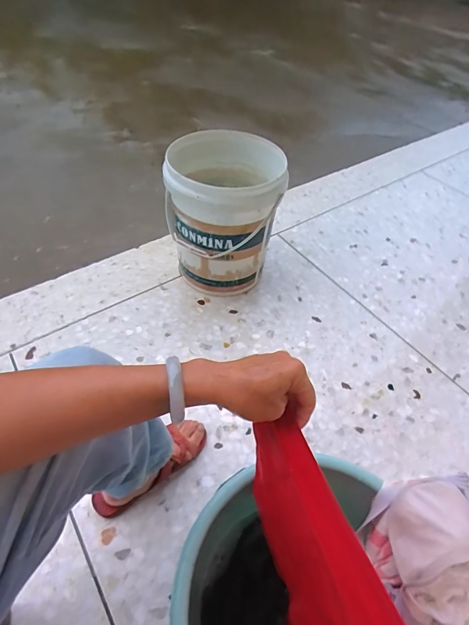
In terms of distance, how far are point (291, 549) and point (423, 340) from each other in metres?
0.814

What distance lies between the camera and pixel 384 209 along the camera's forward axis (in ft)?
4.772

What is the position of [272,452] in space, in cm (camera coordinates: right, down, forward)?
(4.2, 15.3, 39.2)

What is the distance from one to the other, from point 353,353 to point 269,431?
650 mm

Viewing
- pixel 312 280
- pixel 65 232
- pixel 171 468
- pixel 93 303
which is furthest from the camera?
pixel 65 232

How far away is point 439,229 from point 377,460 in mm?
1021

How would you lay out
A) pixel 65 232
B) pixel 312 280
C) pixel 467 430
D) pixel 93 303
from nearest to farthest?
1. pixel 467 430
2. pixel 93 303
3. pixel 312 280
4. pixel 65 232

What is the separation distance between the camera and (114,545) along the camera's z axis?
2.163ft

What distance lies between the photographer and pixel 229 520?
0.570 m

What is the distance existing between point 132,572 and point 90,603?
2.99 inches

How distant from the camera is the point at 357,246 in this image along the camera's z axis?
1291mm

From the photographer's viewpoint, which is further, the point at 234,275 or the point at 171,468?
the point at 234,275

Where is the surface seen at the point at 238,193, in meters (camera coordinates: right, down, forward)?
(0.010, -0.271, 0.818)

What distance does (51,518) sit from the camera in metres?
0.335

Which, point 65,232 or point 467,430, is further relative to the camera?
point 65,232

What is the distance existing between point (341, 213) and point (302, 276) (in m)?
0.407

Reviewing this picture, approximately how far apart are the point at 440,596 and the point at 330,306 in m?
0.790

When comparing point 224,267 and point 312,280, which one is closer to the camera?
point 224,267

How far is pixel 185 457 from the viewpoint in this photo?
0.739 metres

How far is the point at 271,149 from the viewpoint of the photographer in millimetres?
1009

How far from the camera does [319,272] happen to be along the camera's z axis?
118.9 cm

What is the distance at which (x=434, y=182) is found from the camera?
164.9 centimetres

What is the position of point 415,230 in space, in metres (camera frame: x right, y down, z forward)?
(0.702, -0.316, 1.392)
